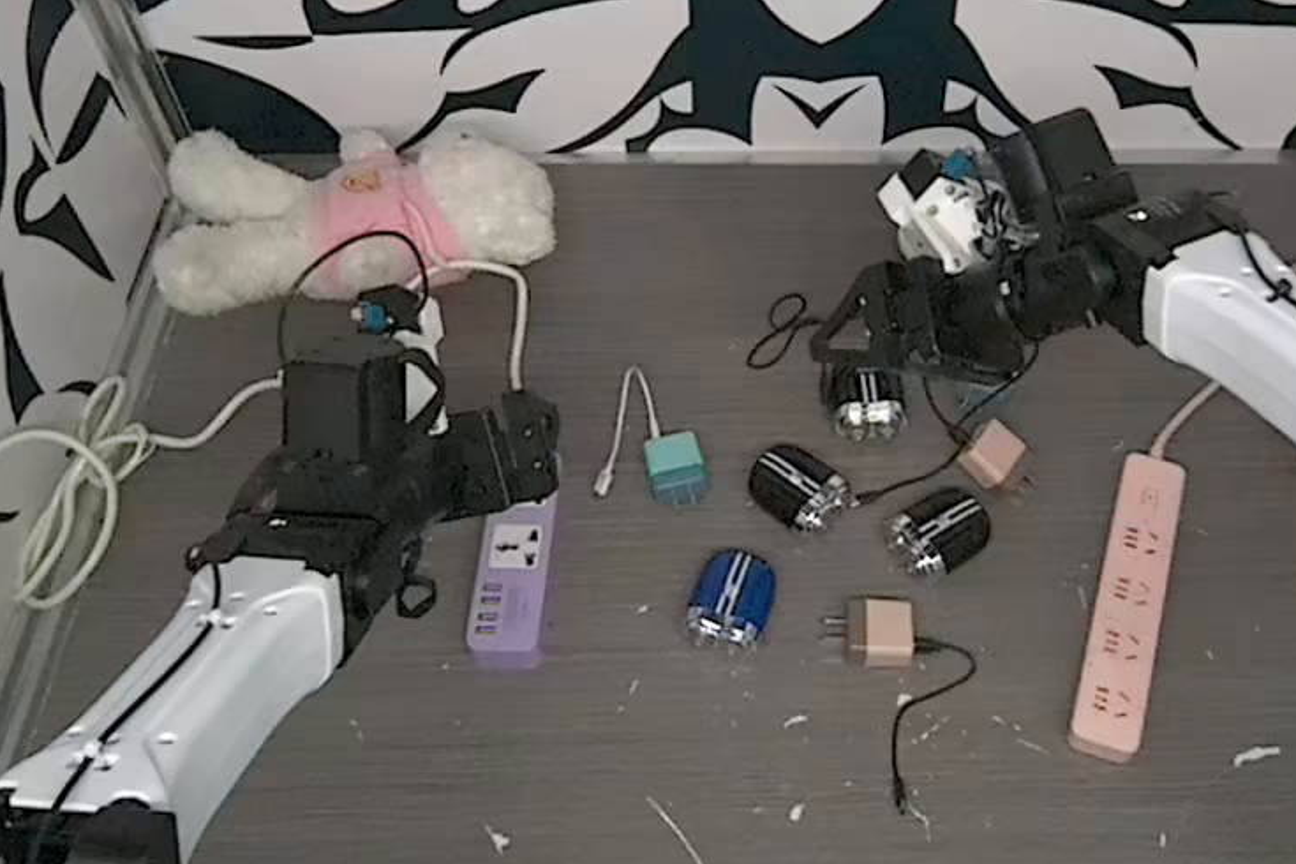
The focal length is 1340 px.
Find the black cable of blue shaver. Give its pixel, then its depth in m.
(926, 642), 0.921 m
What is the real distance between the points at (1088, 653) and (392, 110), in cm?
76.2
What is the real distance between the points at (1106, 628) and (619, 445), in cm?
36.6
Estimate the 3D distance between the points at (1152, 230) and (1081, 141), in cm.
8.7
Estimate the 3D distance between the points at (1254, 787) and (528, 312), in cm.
64.0
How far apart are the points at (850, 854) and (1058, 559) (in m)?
0.256
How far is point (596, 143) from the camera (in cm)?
125.3
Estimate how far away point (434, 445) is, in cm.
78.6
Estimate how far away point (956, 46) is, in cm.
117.6
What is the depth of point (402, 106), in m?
1.217
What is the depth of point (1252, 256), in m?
0.659
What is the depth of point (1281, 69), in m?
1.194
